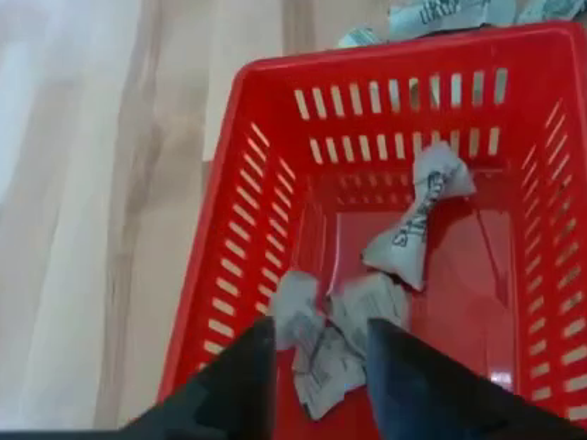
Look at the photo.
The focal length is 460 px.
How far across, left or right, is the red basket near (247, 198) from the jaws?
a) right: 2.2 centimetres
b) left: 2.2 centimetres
b) left: 2.2 centimetres
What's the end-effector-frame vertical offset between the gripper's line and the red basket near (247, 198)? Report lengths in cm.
up: 1.9 centimetres
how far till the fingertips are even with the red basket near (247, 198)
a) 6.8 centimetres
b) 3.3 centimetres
a) 6.8 centimetres
